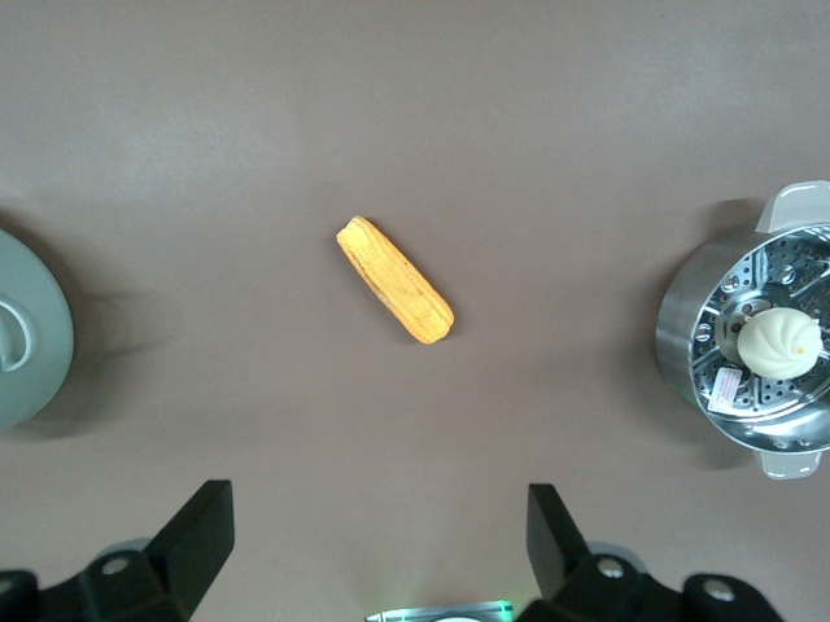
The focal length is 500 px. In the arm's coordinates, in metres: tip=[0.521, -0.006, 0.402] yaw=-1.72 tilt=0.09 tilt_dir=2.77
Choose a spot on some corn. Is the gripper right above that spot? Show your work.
Corn: pixel (407, 294)
Going straight down, the gripper lands at: (411, 298)
Offset right in the picture ~ -0.004 m
Offset up in the picture ~ 0.004 m
Picture right, in the arm's axes = (cos(yaw), sin(yaw)) = (cos(-1.72), sin(-1.72)) = (-0.149, -0.989)
Picture up, in the arm's axes = (-sin(yaw), cos(yaw)) = (0.989, -0.149)
Move = offset right * picture right + offset up * picture up = -0.004 * (-0.149, -0.989) + 0.004 * (0.989, -0.149) = (0.005, 0.003) m
Goal = tip + move = (0.521, -0.006) + (0.005, 0.003) = (0.526, -0.003) m
Distance to move = sqrt(0.005**2 + 0.003**2) = 0.006 m
Lined up (within 0.02 m)? 0.006 < 0.02, so yes
